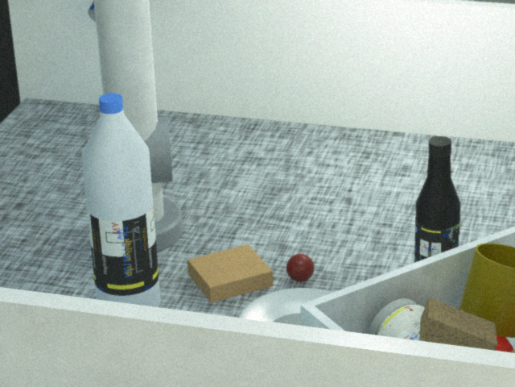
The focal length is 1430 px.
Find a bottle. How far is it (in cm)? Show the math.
Pixel: (437, 205)
Edges: (437, 254), (439, 136)
Span in the image = √((439 - 437)² + (254 - 136)²) = 118 px
Physical span ≈ 16.1 cm
Distance = focal length × physical span / span in the image = 1430 × 16.1 / 118 = 195.1 cm
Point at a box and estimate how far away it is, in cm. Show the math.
Pixel: (229, 272)
Edges: (194, 282), (264, 263)
Span in the image = √((264 - 194)² + (282 - 263)²) = 73 px
Physical span ≈ 10.2 cm
Distance = focal length × physical span / span in the image = 1430 × 10.2 / 73 = 199.8 cm
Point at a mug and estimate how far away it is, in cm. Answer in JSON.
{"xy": [492, 287], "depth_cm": 173.4}
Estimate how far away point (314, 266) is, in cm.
200.0
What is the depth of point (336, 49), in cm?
238.2
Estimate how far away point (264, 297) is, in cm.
193.9
